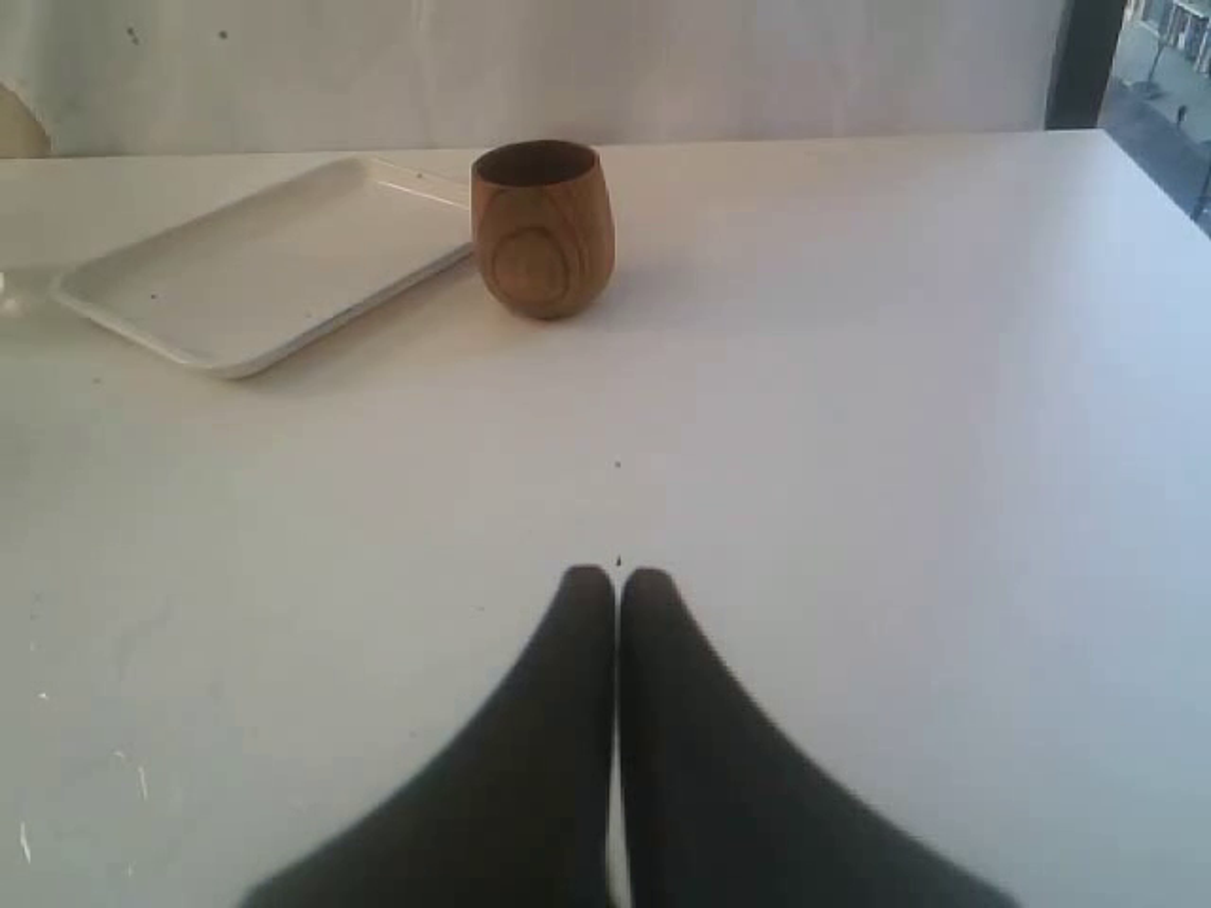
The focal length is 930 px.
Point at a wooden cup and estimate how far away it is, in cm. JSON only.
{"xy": [540, 199], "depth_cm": 43.4}
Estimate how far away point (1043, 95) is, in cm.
64.8
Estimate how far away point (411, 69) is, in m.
0.665
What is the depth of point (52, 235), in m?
0.610
